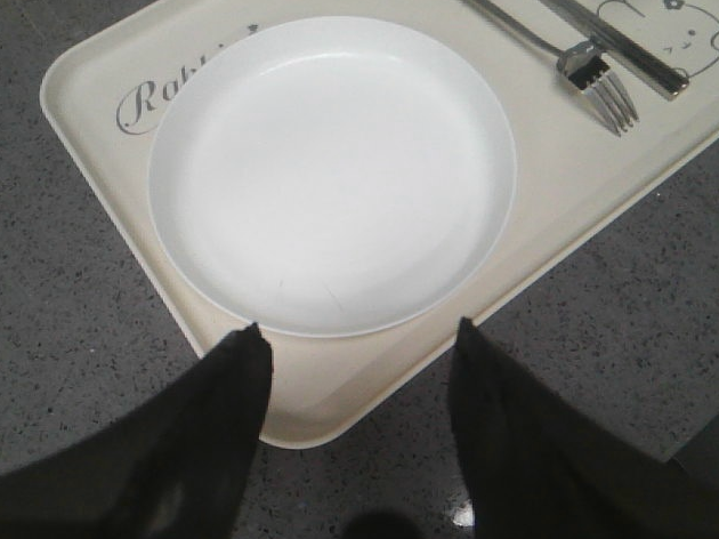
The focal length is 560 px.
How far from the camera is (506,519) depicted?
93 millimetres

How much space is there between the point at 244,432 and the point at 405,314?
155 mm

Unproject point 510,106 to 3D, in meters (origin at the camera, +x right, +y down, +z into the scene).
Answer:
(0.084, -0.090, 0.307)

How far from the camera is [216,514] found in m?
0.10

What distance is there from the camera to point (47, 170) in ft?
1.02

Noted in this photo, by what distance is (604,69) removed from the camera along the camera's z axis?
1.011 feet

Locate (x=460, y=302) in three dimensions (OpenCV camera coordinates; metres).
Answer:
(0.048, 0.015, 0.269)

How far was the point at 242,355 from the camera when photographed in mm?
108

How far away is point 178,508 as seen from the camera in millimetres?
80

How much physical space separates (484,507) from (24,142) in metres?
0.32

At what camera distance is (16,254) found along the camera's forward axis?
0.29 meters

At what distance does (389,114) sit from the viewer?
30.9 cm

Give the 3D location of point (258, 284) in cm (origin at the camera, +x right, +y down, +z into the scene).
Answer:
(-5.0, 0.8, 27.6)

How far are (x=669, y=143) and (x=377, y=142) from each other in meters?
0.15

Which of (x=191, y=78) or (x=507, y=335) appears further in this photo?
(x=191, y=78)

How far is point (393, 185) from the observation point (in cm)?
29.3

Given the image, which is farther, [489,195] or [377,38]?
[377,38]

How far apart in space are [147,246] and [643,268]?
0.801ft

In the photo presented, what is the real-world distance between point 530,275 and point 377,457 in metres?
0.11

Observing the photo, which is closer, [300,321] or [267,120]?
[300,321]

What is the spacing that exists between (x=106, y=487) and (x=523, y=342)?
0.22 meters

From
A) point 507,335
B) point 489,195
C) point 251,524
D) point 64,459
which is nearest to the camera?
point 64,459

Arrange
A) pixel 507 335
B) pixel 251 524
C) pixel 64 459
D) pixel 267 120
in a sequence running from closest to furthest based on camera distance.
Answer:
pixel 64 459
pixel 251 524
pixel 507 335
pixel 267 120
